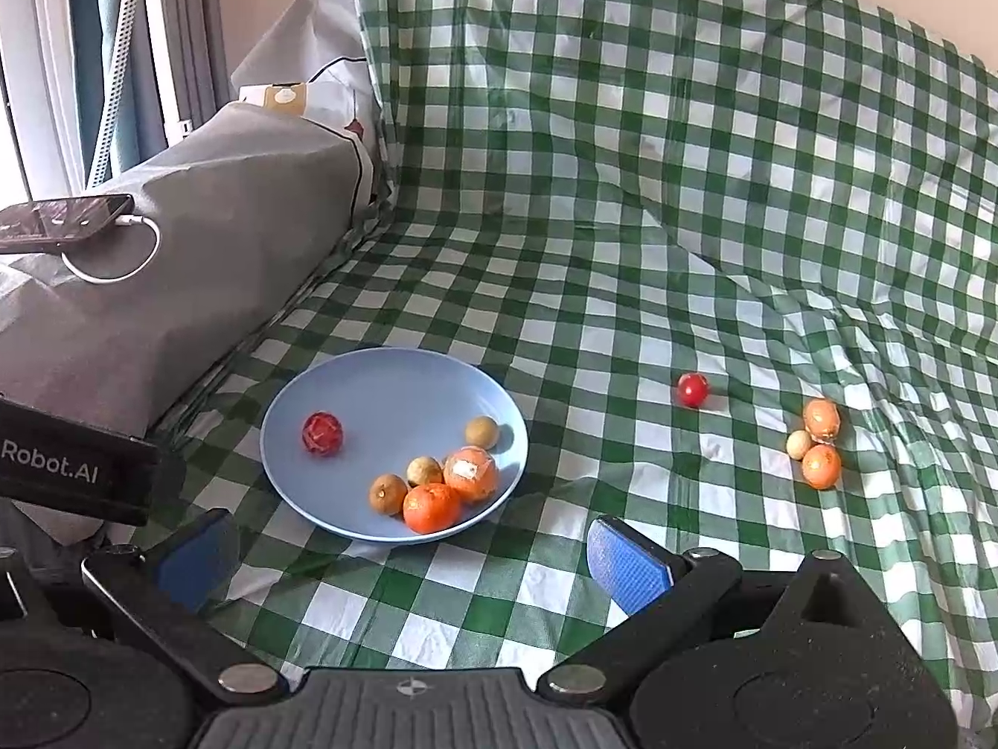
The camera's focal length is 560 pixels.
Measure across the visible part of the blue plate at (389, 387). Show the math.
Real span: about 19.6 cm
Edge pixels: (259, 447), (528, 447)
Span in pixels = 528 - 259 = 269 px
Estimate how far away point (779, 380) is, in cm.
48.1
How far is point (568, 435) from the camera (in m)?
0.44
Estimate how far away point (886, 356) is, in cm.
50.0
